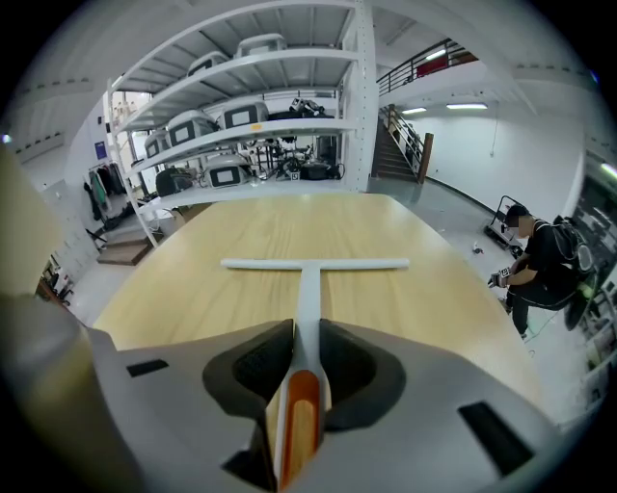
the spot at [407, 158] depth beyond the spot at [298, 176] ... 212.2cm.
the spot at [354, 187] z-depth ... 86.5cm.
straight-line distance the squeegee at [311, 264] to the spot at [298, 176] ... 107.3cm.
